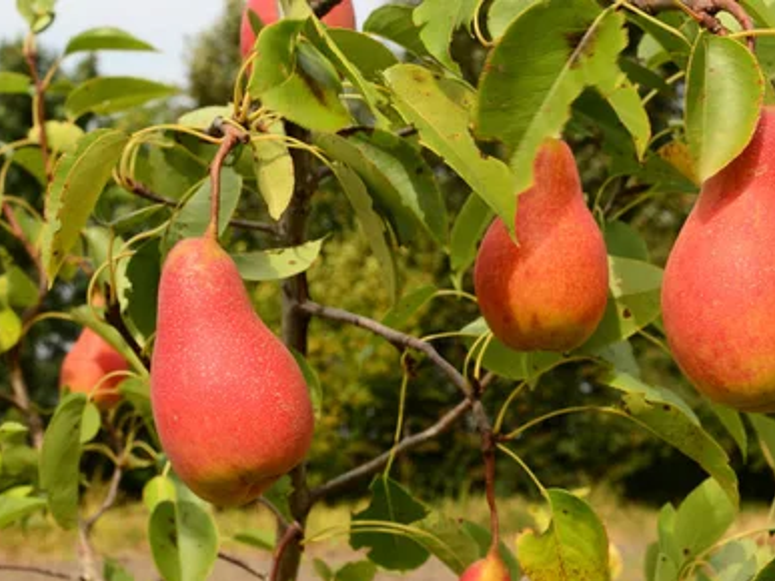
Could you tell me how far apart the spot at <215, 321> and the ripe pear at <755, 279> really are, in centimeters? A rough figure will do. Approximately 20 cm
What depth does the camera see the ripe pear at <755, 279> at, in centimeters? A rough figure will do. Approximately 58 cm
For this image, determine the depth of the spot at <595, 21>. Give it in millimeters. Approximately 579 mm
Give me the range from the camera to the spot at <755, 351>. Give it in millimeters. Approximately 584 mm
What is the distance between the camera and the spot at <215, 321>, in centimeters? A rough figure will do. Approximately 66 cm
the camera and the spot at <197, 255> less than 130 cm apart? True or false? True
